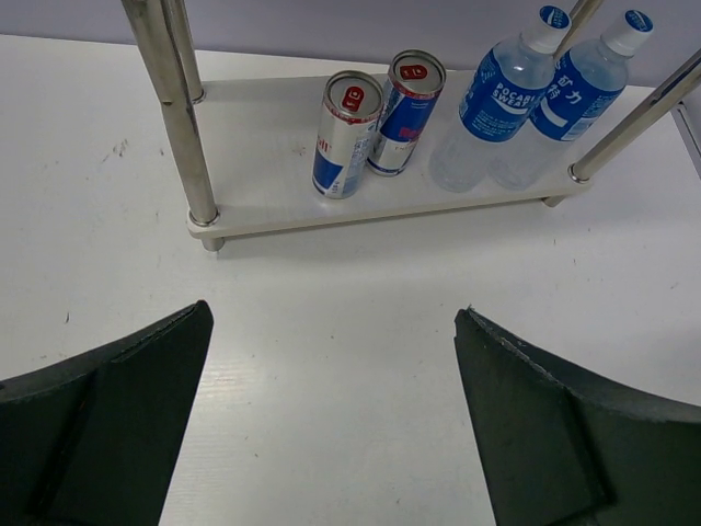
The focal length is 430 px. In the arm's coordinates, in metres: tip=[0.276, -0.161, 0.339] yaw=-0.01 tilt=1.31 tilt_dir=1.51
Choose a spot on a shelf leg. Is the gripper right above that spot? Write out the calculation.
Shelf leg: pixel (149, 15)
Spot straight below the gripper: (282, 408)
Offset right in the picture ≈ -0.095 m
Offset up in the picture ≈ 0.156 m
Picture right, in the arm's axes = (cos(yaw), sin(yaw)) = (cos(-0.01), sin(-0.01)) = (1.000, -0.010)
Picture up, in the arm's axes = (-sin(yaw), cos(yaw)) = (0.010, 1.000)
Move = offset right × picture right + offset up × picture up = -0.095 × (1.000, -0.010) + 0.156 × (0.010, 1.000) = (-0.093, 0.157) m
Goal = tip + move = (0.276, -0.161) + (-0.093, 0.157) = (0.183, -0.004) m
Length of the move = √((-0.093)² + 0.157²) = 0.182 m
Lined up (within 0.02 m)? 0.182 ≥ 0.02, so no
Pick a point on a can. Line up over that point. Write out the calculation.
Can: pixel (414, 82)
Spot straight below the gripper: (282, 408)
Offset right in the picture ≈ 0.085 m
Offset up in the picture ≈ 0.257 m
Picture right, in the arm's axes = (cos(yaw), sin(yaw)) = (cos(-0.01), sin(-0.01)) = (1.000, -0.010)
Picture up, in the arm's axes = (-sin(yaw), cos(yaw)) = (0.010, 1.000)
Move = offset right × picture right + offset up × picture up = 0.085 × (1.000, -0.010) + 0.257 × (0.010, 1.000) = (0.088, 0.256) m
Goal = tip + move = (0.276, -0.161) + (0.088, 0.256) = (0.364, 0.095) m
Length of the move = √(0.088² + 0.256²) = 0.271 m
Already lined up (within 0.02 m)? 0.271 ≥ 0.02, so no
